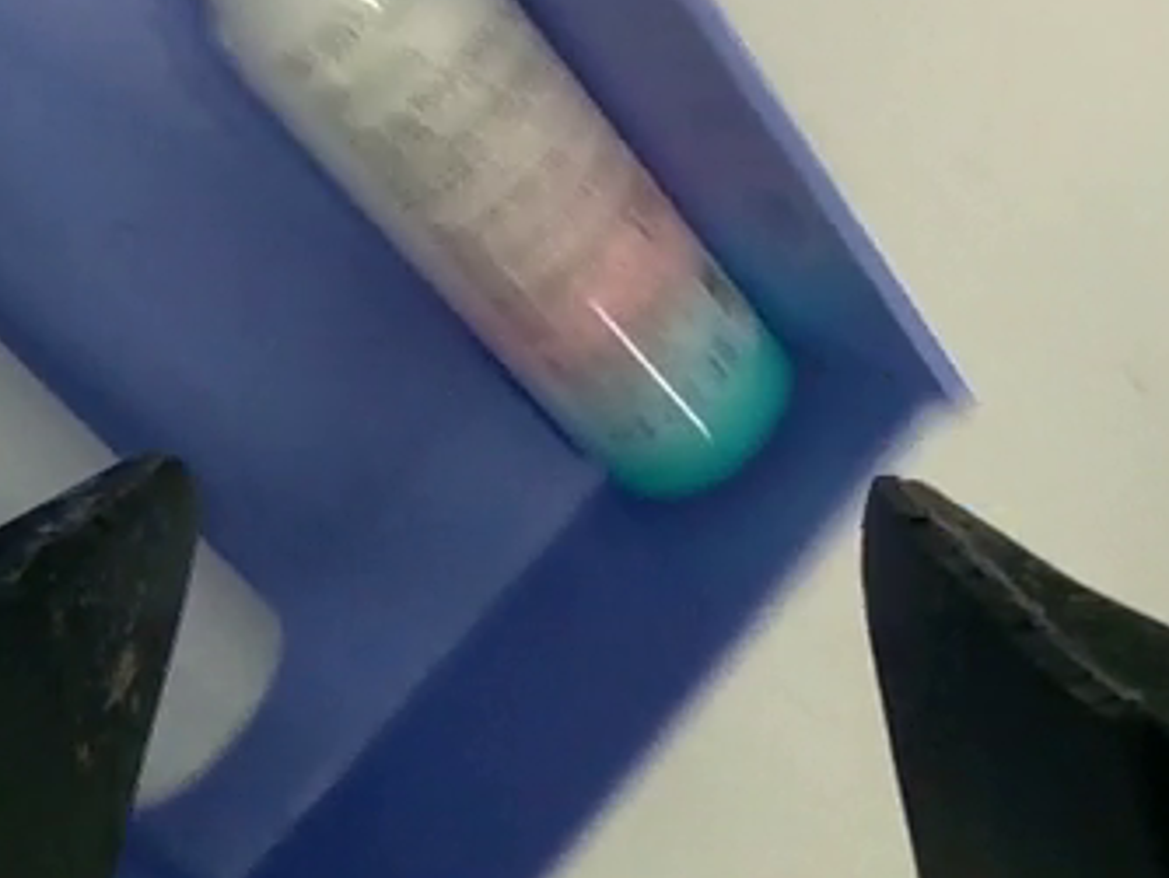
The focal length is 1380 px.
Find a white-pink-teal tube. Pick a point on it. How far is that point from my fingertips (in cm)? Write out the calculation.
Where the fingertips would meet: at (517, 502), depth ≈ 14.9 cm
White-pink-teal tube: at (470, 162), depth ≈ 24.6 cm
Ahead = object depth - fingertip depth = 24.6 - 14.9 = 9.7 cm
Right of the fingertips ≈ -1.2 cm
Down from the fingertips ≈ -5.0 cm
Distance = √(ahead² + right² + down²) = √(9.7² + (-1.2)² + (-5.0)²) = 11.0 cm
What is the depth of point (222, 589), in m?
0.246
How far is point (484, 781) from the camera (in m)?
0.254
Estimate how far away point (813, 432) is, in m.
0.265
